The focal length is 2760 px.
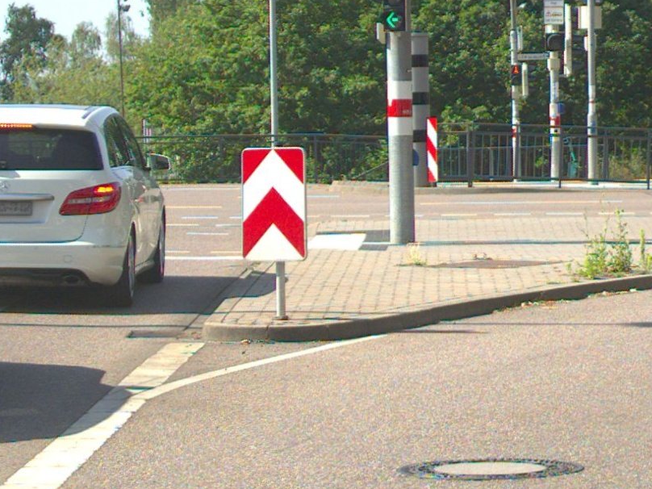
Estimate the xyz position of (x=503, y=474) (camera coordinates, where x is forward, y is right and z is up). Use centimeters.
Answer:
(1168, 75, -96)

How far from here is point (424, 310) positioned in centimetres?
1960

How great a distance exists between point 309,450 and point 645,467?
159 cm

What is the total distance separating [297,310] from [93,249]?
2.04m

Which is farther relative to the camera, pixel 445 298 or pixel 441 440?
pixel 445 298

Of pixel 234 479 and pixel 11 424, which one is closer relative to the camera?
pixel 234 479

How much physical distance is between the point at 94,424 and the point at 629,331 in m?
6.27

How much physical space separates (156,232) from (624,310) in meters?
3.64

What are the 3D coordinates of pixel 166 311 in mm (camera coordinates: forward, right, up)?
(20662, -1180, -496)

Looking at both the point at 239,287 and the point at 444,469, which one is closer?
the point at 444,469

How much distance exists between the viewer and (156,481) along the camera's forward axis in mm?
11534

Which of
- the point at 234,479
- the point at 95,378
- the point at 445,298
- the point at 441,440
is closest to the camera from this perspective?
the point at 234,479

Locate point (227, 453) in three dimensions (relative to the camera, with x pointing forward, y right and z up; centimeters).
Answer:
(1258, -44, -93)

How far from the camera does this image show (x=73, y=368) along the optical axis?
1669 centimetres

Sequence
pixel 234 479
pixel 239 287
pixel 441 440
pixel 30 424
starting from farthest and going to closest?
pixel 239 287 > pixel 30 424 > pixel 441 440 > pixel 234 479

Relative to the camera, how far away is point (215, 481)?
461 inches

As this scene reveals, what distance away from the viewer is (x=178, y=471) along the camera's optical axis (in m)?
11.9

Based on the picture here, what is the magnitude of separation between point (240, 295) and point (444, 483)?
10973mm

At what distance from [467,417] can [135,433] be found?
1.74m

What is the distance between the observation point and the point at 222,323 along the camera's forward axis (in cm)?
2016

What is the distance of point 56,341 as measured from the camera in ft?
60.5

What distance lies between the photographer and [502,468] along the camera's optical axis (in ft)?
38.9

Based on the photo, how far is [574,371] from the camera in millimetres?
16209
